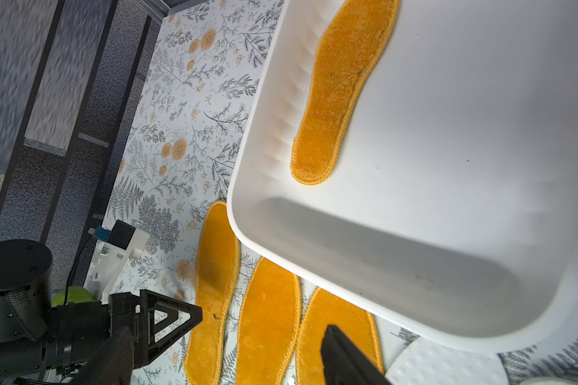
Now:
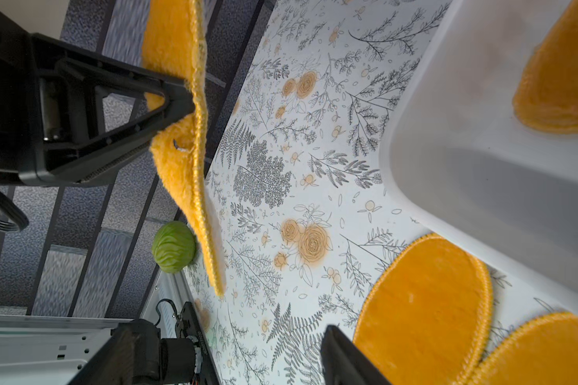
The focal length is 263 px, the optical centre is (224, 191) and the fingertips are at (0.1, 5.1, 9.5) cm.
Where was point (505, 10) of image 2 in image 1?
[275, 117]
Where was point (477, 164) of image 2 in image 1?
[280, 206]
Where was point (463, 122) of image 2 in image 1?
[269, 180]
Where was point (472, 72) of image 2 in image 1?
[267, 150]
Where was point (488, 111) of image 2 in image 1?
[280, 172]
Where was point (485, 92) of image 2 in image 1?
[277, 161]
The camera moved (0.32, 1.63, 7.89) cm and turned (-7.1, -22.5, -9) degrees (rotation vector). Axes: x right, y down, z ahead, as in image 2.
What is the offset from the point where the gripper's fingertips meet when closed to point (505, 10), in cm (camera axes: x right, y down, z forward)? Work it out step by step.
Same point in image 1: (275, 117)
Lens distortion: small
Corrected for the turn = (275, 117) rotated by (7.1, 22.5, 9) degrees = (421, 82)
Disparity in x = 421 - 505 = -84 px
Pixels from centre = 421 - 224 = 197 px
Depth = (focal length · move right - pixels from centre · move ahead) / disparity = (263 · 0.32 - 197 · 7.89) / (-84) = (84.16 - 1554.33) / (-84) = -1470.17 / (-84) = 17.5 cm
Right of the camera ≈ 18.8 cm
Down from the camera ≈ -11.3 cm
From the fingertips = (right, down, depth) - fingertips = (18.8, -11.3, 17.5) - (0.1, 5.1, 9.5) = (18.7, -16.4, 8.0) cm
If I closed now, would that point be between the fingertips? no
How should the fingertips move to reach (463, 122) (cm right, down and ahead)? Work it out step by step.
Same point in image 1: (269, 180)
Lens distortion: small
Corrected for the turn = (269, 180) rotated by (7.1, 22.5, 9) degrees = (395, 160)
Disparity in x = 395 - 463 = -68 px
Pixels from centre = 395 - 224 = 171 px
Depth = (focal length · move right - pixels from centre · move ahead) / disparity = (263 · 0.32 - 171 · 7.89) / (-68) = (84.16 - 1349.19) / (-68) = -1265.03 / (-68) = 18.6 cm
Right of the camera ≈ 16.9 cm
Down from the camera ≈ -4.6 cm
From the fingertips = (right, down, depth) - fingertips = (16.9, -4.6, 18.6) - (0.1, 5.1, 9.5) = (16.8, -9.7, 9.1) cm
If I closed now, would that point be between the fingertips? no
